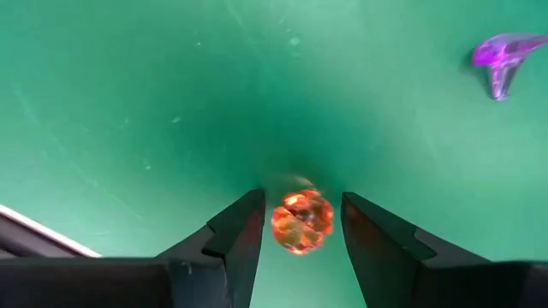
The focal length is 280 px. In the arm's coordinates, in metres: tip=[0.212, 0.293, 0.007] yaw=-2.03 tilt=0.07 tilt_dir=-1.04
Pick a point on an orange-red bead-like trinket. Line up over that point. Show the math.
Orange-red bead-like trinket: pixel (301, 221)
Spot straight below the gripper: (304, 202)
Gap right in the picture ≈ -0.002 m
Gap up in the picture ≈ -0.002 m
Picture right, in the arm's axes = (cos(yaw), sin(yaw)) = (cos(-2.03), sin(-2.03)) = (-0.443, -0.896)
Picture up, in the arm's axes = (-sin(yaw), cos(yaw)) = (0.896, -0.443)
Move = gap right * picture right + gap up * picture up = -0.002 * (-0.443, -0.896) + (-0.002) * (0.896, -0.443) = (-0.001, 0.003) m
Target = tip + move = (0.212, 0.293) + (-0.001, 0.003) = (0.211, 0.296) m
Length of the move = sqrt((-0.001)^2 + 0.003^2) = 0.003 m
Lined up before the move (within 0.02 m)? 0.003 < 0.02, so yes
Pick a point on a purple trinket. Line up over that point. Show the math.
Purple trinket: pixel (501, 53)
Spot straight below the gripper: (304, 202)
Gap right in the picture ≈ 0.064 m
Gap up in the picture ≈ 0.056 m
Picture right, in the arm's axes = (cos(yaw), sin(yaw)) = (cos(-2.03), sin(-2.03)) = (-0.443, -0.896)
Picture up, in the arm's axes = (-sin(yaw), cos(yaw)) = (0.896, -0.443)
Move = gap right * picture right + gap up * picture up = 0.064 * (-0.443, -0.896) + 0.056 * (0.896, -0.443) = (0.022, -0.082) m
Target = tip + move = (0.212, 0.293) + (0.022, -0.082) = (0.234, 0.211) m
Length of the move = sqrt(0.022^2 + (-0.082)^2) = 0.085 m
Lined up before the move (within 0.02 m)? 0.085 >= 0.02, so no
